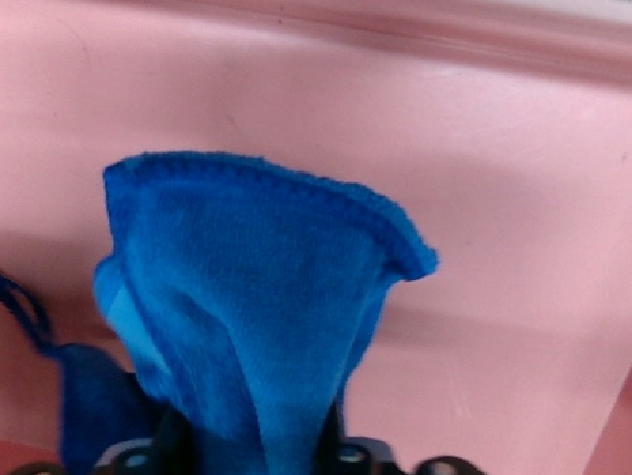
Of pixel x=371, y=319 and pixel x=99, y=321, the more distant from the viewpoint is pixel x=99, y=321.
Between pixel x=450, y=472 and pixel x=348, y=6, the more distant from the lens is pixel x=348, y=6.
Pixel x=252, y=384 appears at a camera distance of 12.5 cm.
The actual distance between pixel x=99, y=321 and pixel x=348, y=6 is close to 16.3 cm.
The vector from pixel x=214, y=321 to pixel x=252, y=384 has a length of 1.7 cm.
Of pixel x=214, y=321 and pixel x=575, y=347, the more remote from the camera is pixel x=575, y=347.
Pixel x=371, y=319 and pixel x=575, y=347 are 10.9 cm apart.
